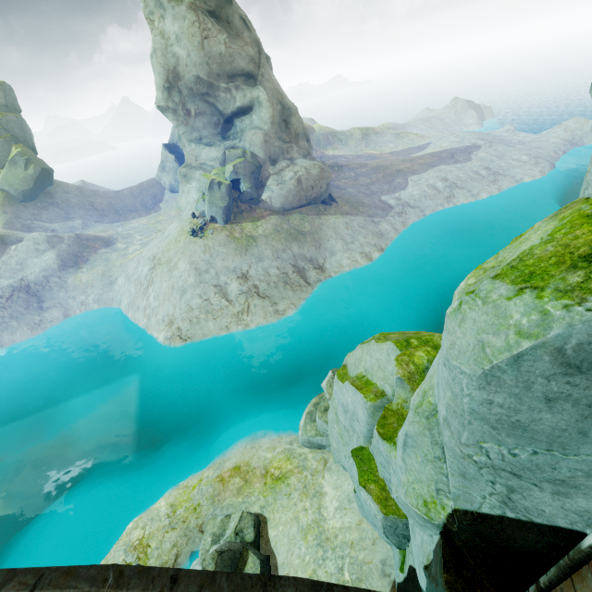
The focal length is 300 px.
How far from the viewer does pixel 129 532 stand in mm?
14453

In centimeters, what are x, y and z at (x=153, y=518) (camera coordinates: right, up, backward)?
(-708, -1102, -1466)

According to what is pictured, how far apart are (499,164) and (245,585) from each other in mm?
55531

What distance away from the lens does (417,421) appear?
15.4 feet

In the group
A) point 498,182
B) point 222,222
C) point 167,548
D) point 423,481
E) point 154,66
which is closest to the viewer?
point 423,481

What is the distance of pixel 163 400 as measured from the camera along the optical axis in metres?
24.4

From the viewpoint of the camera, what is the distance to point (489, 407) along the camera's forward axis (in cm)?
277

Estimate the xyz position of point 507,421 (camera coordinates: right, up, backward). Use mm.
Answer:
(1985, -1177, -2779)

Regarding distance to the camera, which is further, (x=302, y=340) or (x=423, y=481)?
(x=302, y=340)

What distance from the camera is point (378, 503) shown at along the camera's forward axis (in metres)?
8.88

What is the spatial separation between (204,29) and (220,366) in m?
34.4

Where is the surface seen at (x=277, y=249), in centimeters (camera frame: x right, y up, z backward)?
(-189, 465, -2947)

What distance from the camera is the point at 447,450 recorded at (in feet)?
12.1

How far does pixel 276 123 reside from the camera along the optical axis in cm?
3353

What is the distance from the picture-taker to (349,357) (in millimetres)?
11977

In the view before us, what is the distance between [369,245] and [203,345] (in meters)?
20.1

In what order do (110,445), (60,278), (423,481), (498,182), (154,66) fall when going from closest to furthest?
1. (423,481)
2. (110,445)
3. (154,66)
4. (60,278)
5. (498,182)

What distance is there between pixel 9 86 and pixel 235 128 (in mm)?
41727

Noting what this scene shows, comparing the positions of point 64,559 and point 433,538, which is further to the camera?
point 64,559

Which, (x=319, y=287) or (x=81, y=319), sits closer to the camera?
(x=319, y=287)

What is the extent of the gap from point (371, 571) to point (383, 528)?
2613 millimetres

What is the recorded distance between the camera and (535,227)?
3.14 meters

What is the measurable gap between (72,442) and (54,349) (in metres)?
11.1
